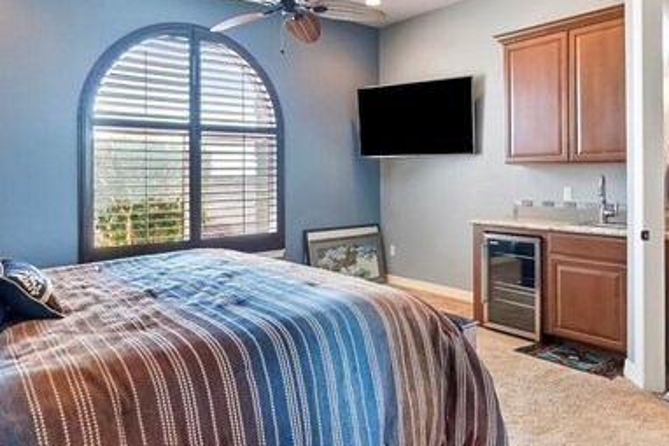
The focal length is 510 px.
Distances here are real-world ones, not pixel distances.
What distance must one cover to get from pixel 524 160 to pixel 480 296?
1203mm

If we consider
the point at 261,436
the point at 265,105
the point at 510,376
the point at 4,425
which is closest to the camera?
the point at 4,425

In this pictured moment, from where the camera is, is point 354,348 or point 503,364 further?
point 503,364

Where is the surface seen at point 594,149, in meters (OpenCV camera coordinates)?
(1.92, -0.55, 3.60)

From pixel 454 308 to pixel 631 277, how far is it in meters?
2.00

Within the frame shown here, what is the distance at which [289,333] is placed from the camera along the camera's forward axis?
1.81 m

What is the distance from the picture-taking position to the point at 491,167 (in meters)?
4.72

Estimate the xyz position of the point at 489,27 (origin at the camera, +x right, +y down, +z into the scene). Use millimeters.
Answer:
(1480, -1872, 4595)

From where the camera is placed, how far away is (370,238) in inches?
230

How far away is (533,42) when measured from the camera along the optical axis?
3919 millimetres

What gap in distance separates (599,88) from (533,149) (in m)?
0.72

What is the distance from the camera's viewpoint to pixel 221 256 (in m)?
3.22

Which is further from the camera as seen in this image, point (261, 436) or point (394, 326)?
point (394, 326)

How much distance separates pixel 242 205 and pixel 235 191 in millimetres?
156

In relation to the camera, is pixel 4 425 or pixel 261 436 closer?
pixel 4 425

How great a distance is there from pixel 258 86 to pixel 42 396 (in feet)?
13.0

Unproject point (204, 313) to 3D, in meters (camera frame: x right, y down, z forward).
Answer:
(-0.48, 0.33, 1.99)

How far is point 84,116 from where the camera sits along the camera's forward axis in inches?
159

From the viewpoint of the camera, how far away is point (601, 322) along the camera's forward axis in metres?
3.44

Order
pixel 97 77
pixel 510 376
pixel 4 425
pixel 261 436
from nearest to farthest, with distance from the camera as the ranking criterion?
pixel 4 425
pixel 261 436
pixel 510 376
pixel 97 77

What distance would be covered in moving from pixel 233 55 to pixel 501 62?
2519 millimetres

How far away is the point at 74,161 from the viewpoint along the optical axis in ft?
13.2

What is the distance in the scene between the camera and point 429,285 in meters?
5.44
